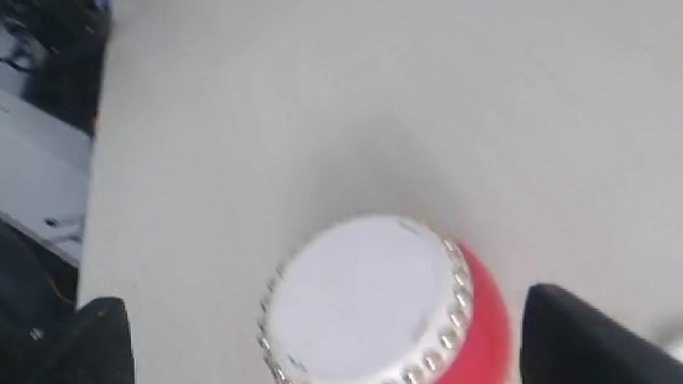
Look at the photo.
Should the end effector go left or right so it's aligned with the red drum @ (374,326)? Right.
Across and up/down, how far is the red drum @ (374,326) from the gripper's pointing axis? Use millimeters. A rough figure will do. 30 millimetres right; 110 millimetres down.
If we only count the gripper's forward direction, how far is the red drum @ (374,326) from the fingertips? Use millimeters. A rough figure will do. About 159 millimetres.
